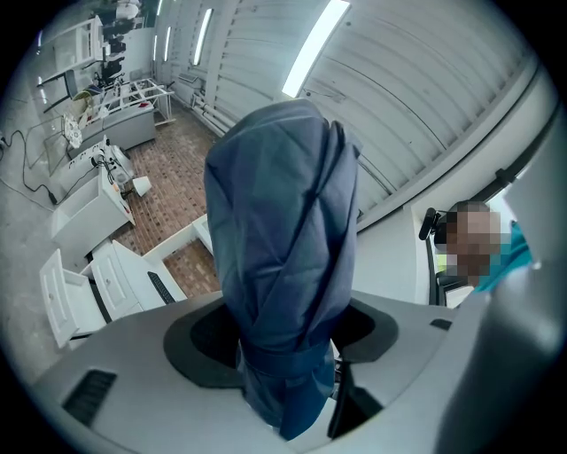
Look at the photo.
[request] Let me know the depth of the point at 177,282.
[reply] 3.2ft.
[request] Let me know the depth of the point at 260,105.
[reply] 5.5ft.
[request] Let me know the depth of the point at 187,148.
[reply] 5.7ft.
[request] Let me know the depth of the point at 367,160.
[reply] 4.1ft.
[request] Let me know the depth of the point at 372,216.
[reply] 4.6ft.
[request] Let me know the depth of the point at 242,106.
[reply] 6.1ft.
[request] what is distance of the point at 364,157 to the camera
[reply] 4.1ft.
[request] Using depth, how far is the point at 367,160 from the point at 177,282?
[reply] 7.5ft.
